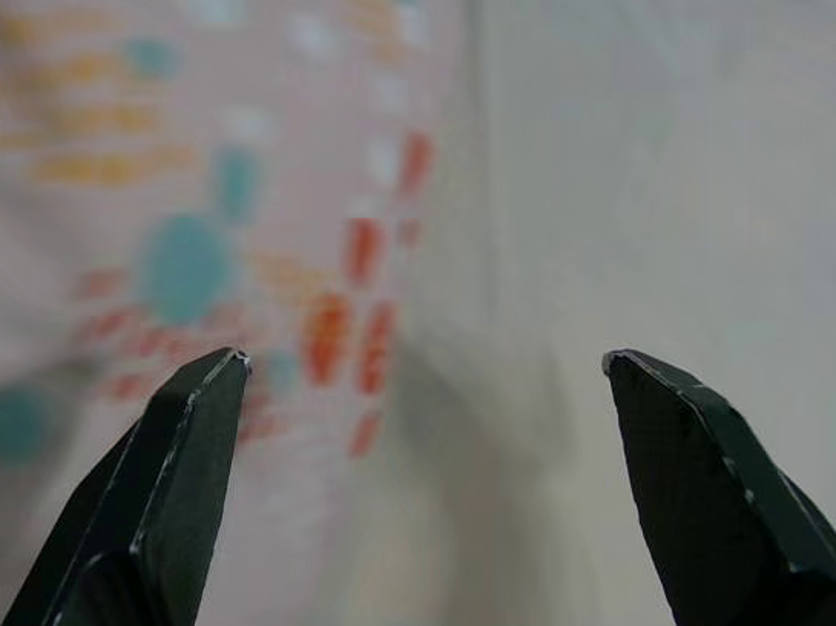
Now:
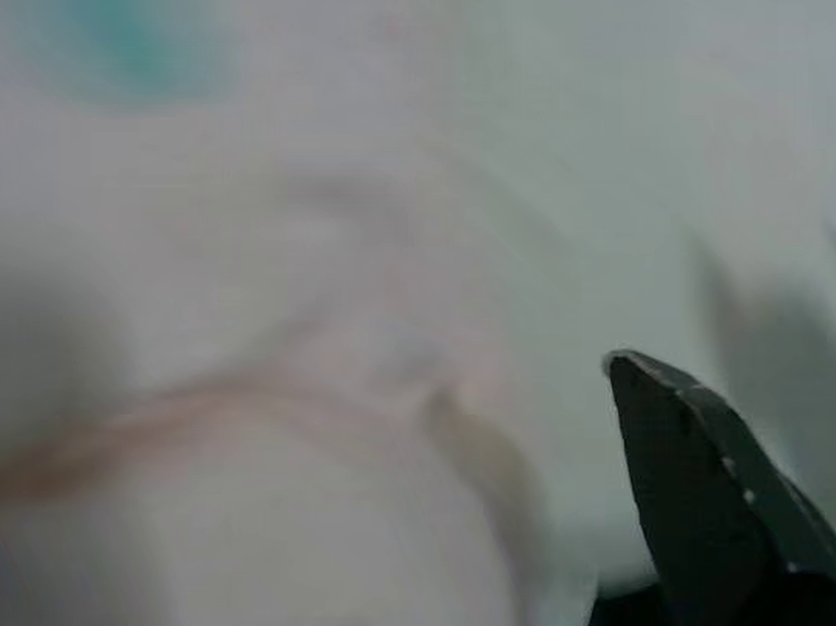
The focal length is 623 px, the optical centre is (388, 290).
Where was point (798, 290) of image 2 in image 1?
hidden
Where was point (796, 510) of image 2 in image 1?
on the gripper
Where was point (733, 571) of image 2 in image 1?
on the gripper
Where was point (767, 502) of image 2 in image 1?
on the gripper
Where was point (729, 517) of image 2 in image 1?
on the gripper
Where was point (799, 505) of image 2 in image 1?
on the gripper
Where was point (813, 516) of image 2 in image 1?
on the gripper
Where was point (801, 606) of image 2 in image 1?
on the gripper
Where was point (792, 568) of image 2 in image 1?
on the gripper
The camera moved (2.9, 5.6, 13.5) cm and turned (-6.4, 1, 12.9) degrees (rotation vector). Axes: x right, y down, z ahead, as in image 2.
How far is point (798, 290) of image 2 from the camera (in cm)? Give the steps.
In image 1: hidden, so can't triangulate
Depth by eye ≈ 32.0 cm
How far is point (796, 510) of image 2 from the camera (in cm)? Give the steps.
In image 1: it moves with the camera, so can't triangulate
Depth by eye ≈ 6.9 cm
